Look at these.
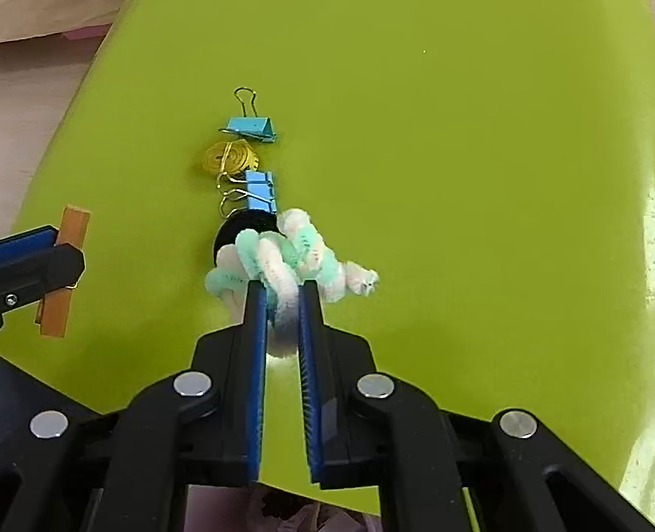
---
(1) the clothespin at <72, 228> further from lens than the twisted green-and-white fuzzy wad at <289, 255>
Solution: Yep
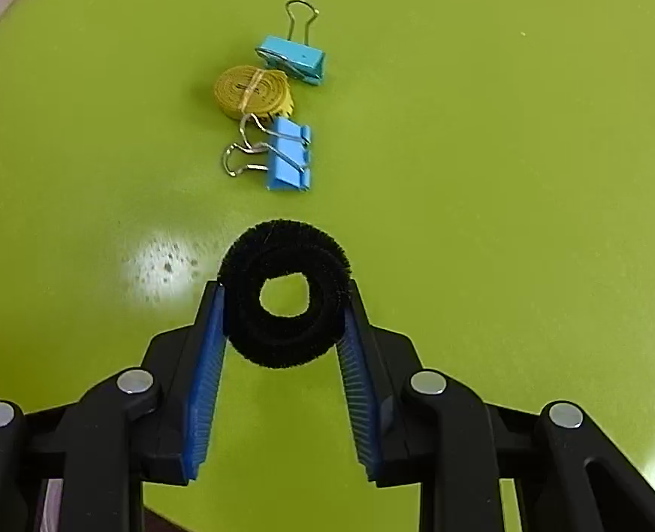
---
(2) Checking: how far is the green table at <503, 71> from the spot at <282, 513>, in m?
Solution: 0.201
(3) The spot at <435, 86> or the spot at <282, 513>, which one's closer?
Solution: spot at <282, 513>
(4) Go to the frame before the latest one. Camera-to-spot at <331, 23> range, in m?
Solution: 0.279
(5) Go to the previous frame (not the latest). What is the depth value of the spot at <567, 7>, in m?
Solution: 0.244
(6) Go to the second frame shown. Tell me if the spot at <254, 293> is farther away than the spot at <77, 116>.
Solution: Nope
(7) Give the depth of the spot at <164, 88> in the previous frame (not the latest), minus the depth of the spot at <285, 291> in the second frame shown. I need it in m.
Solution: 0.132
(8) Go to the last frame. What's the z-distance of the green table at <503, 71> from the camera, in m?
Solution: 0.185
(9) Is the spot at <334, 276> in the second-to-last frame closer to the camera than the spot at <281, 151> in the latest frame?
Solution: Yep
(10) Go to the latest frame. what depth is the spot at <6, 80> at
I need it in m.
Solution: 0.178
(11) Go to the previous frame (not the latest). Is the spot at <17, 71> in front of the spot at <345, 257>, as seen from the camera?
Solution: Nope
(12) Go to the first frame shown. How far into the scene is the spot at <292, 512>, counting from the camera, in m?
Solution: 0.509
